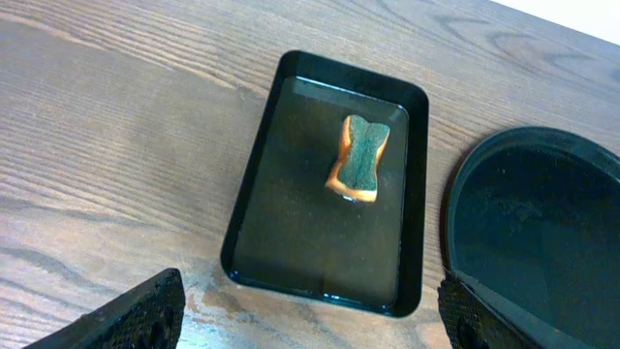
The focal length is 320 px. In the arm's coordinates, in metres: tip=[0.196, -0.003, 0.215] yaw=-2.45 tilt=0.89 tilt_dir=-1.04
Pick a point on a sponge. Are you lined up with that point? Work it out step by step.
Sponge: at (352, 179)
Spot straight below the gripper: (262, 304)
Offset right in the picture ≈ 0.082 m
Offset up in the picture ≈ 0.123 m
Picture right, in the arm's axes = (cos(yaw), sin(yaw)) = (cos(-2.45), sin(-2.45)) = (-0.770, -0.638)
Picture up, in the arm's axes = (-sin(yaw), cos(yaw)) = (0.638, -0.770)
Move = offset right × picture right + offset up × picture up = 0.082 × (-0.770, -0.638) + 0.123 × (0.638, -0.770) = (0.015, -0.147) m
Goal = tip + move = (0.196, -0.003) + (0.015, -0.147) = (0.211, -0.150) m
Length of the move = √(0.015² + (-0.147)²) = 0.148 m
Lined up (within 0.02 m)? 0.148 ≥ 0.02, so no
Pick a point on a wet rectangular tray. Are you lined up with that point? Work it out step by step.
Wet rectangular tray: at (317, 246)
Spot straight below the gripper: (262, 304)
Offset right in the picture ≈ 0.051 m
Offset up in the picture ≈ 0.057 m
Picture right, in the arm's axes = (cos(yaw), sin(yaw)) = (cos(-2.45), sin(-2.45)) = (-0.770, -0.638)
Picture up, in the arm's axes = (-sin(yaw), cos(yaw)) = (0.638, -0.770)
Move = offset right × picture right + offset up × picture up = 0.051 × (-0.770, -0.638) + 0.057 × (0.638, -0.770) = (-0.003, -0.076) m
Goal = tip + move = (0.196, -0.003) + (-0.003, -0.076) = (0.193, -0.079) m
Length of the move = √((-0.003)² + (-0.076)²) = 0.076 m
Lined up (within 0.02 m)? 0.076 ≥ 0.02, so no
